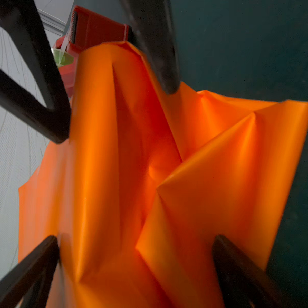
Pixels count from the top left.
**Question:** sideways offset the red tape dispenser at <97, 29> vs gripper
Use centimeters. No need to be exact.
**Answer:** 4 cm left.

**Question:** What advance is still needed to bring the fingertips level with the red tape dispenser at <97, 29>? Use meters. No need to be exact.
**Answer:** 0.15 m.

